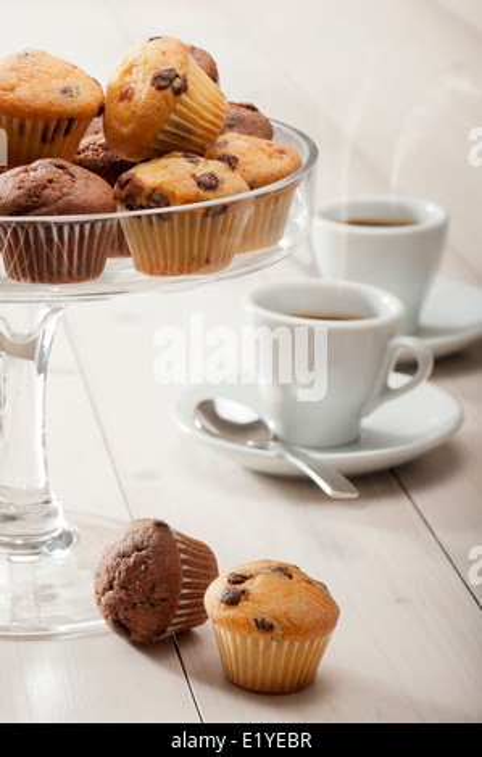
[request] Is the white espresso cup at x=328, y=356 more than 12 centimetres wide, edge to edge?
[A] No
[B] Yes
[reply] [A] No
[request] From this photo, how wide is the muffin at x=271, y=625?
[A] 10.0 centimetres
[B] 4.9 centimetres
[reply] [B] 4.9 centimetres
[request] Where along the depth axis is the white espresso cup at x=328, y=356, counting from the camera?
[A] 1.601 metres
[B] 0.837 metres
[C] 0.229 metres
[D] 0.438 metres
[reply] [B] 0.837 metres
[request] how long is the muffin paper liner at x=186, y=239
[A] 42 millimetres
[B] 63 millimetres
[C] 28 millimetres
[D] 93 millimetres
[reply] [A] 42 millimetres
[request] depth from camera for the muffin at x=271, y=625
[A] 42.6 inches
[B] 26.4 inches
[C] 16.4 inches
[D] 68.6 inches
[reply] [B] 26.4 inches
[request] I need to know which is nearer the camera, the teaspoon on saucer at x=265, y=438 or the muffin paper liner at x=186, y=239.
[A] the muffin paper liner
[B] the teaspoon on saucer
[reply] [A] the muffin paper liner
